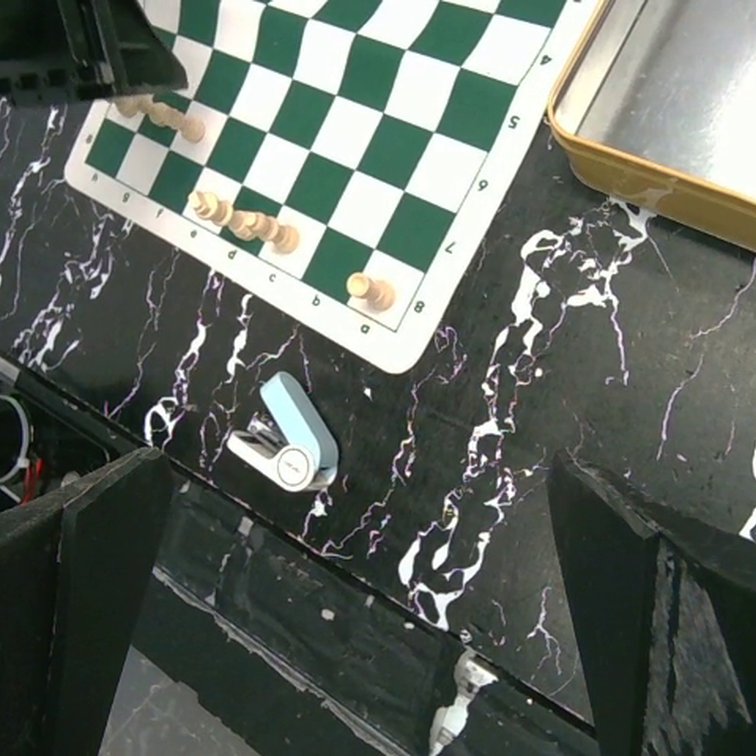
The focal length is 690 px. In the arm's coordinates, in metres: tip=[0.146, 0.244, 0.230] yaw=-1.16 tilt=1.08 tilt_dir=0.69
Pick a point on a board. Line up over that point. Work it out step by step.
Board: at (367, 101)
Where the gripper would land: (567, 472)
Error right in the picture ≈ -0.106 m
Error up in the picture ≈ 0.222 m
Picture right, in the arm's axes = (cos(yaw), sin(yaw)) = (cos(-1.16), sin(-1.16)) = (0.399, -0.917)
Picture up, in the arm's axes = (-sin(yaw), cos(yaw)) = (0.917, 0.399)
Move = error right · picture right + error up · picture up = -0.106 · (0.399, -0.917) + 0.222 · (0.917, 0.399) = (0.161, 0.186) m
Goal = tip + move = (0.146, 0.244) + (0.161, 0.186) = (0.307, 0.430) m
Distance to move = √(0.161² + 0.186²) = 0.246 m
Lined up before moving (within 0.02 m)? 0.246 ≥ 0.02, so no
